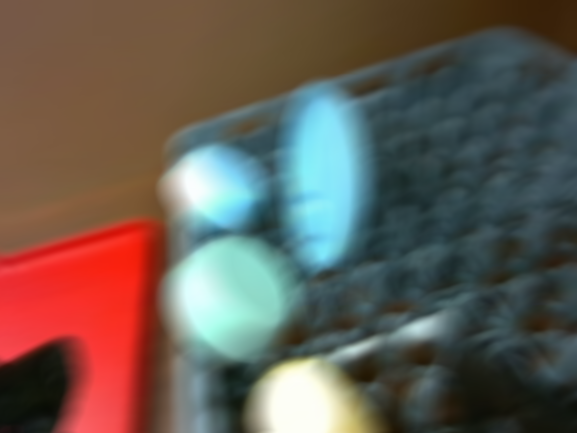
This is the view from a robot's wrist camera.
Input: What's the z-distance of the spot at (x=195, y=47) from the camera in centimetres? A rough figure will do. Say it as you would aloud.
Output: fifty-five centimetres
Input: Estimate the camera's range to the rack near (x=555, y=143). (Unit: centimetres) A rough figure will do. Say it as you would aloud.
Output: forty-nine centimetres
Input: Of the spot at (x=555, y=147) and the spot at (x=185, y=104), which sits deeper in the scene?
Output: the spot at (x=185, y=104)
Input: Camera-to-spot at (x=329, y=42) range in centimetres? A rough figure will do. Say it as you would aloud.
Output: fifty-nine centimetres
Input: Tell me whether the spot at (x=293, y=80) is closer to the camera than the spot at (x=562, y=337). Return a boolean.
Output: false
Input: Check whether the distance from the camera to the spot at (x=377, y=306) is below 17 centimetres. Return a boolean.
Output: false
